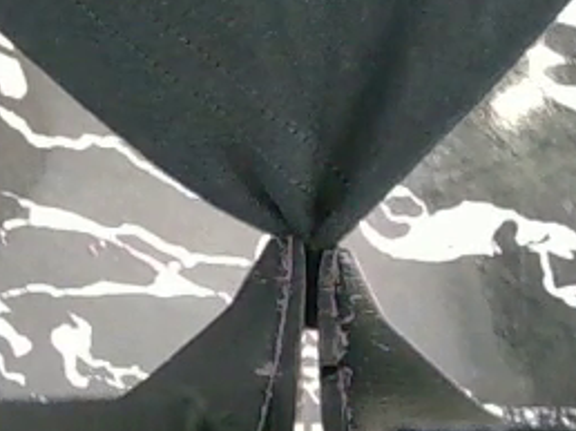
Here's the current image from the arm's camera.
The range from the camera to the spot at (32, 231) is 0.213 meters.
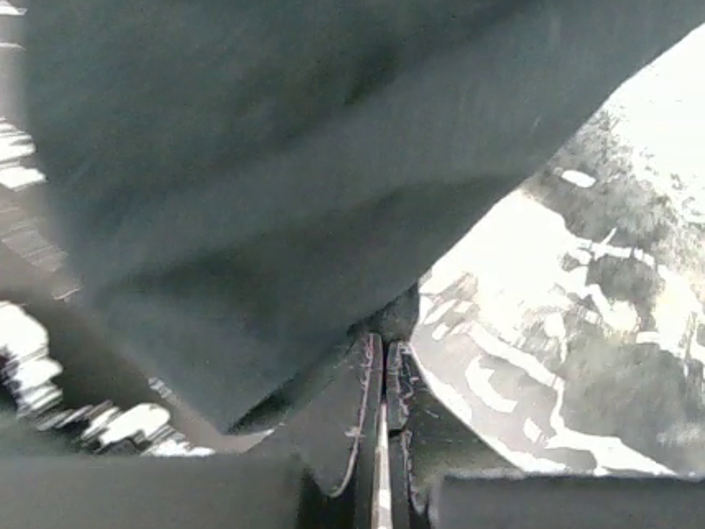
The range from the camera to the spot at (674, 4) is 0.181 meters.
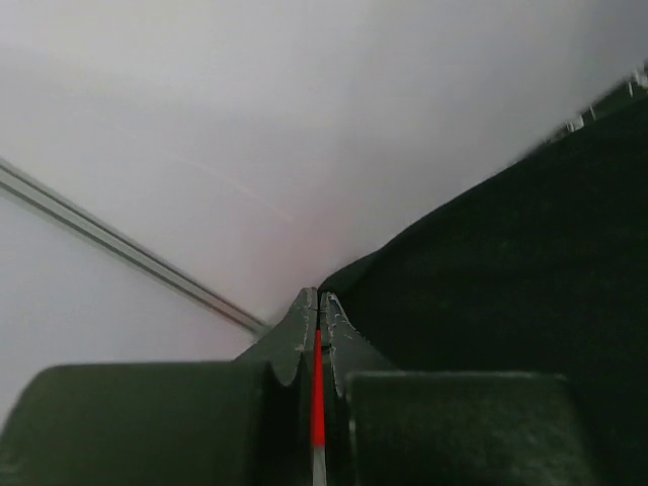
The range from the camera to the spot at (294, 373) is 0.072 meters.
